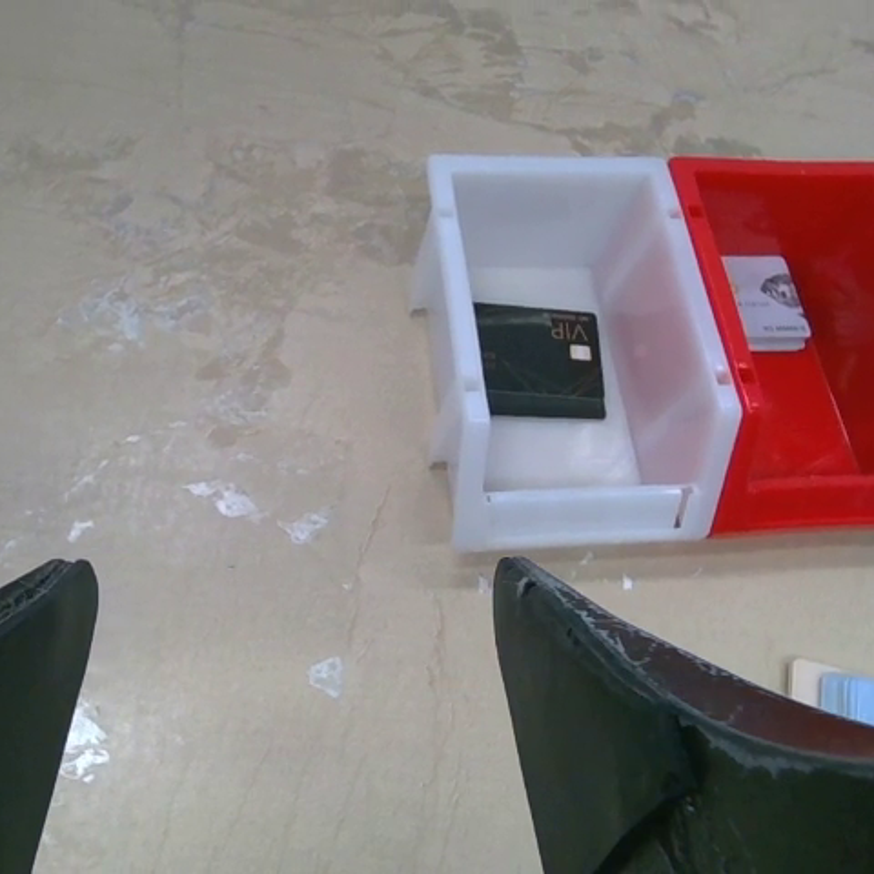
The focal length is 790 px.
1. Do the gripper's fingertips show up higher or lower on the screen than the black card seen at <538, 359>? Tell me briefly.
In the camera image, the gripper's fingertips appear lower than the black card seen at <538, 359>.
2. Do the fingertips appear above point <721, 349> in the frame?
No.
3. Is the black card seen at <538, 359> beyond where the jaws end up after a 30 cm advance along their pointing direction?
no
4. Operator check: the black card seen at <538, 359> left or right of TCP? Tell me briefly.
Right, no doubt.
